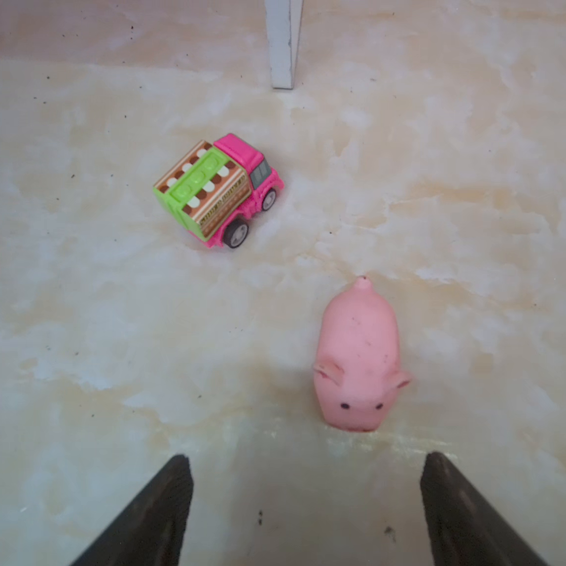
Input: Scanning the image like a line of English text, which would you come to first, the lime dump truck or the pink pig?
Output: The lime dump truck
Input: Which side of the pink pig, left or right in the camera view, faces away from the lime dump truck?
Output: Right
